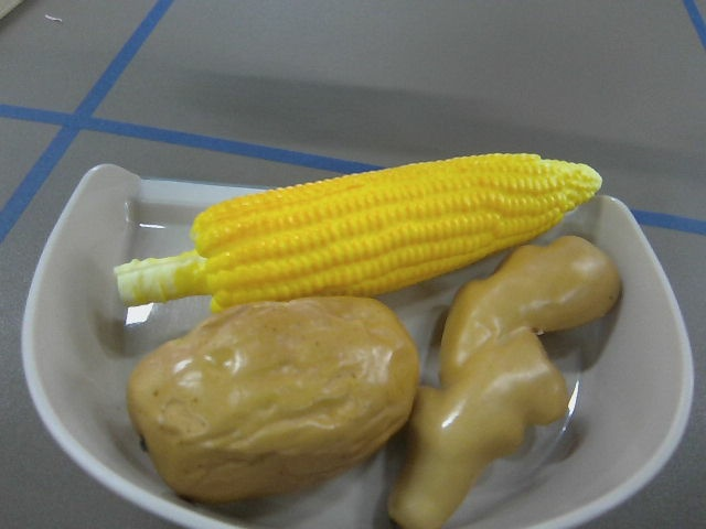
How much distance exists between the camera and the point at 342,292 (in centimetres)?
18.5

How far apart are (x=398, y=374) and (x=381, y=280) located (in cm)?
4.2

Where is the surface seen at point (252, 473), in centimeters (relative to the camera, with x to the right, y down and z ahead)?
(-2.9, 5.8, 14.5)

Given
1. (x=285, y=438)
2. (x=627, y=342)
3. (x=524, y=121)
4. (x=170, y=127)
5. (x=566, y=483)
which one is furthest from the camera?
(x=524, y=121)

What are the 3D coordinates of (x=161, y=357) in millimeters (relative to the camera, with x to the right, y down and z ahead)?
(-57, 27, 152)

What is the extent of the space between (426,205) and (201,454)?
0.11 metres

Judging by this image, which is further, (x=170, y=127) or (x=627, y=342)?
(x=170, y=127)

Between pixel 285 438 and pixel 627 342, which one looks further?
pixel 627 342

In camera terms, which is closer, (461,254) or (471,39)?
(461,254)

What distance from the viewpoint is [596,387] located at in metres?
0.21

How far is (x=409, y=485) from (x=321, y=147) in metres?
0.18

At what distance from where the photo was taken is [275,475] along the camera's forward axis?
0.15 m

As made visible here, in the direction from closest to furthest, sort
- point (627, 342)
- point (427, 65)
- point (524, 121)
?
1. point (627, 342)
2. point (524, 121)
3. point (427, 65)

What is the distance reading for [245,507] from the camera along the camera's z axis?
174 mm

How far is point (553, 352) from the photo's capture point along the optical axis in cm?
22.0

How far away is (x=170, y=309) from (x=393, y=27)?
10.00 inches

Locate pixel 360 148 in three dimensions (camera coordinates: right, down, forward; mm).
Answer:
(4, -66, 283)

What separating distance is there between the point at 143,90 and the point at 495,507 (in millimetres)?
281

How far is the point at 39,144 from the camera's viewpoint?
0.880 feet

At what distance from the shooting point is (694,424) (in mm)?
207

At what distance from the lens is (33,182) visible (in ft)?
0.83

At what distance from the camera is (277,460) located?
0.14m

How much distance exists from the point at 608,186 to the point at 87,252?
0.859 feet
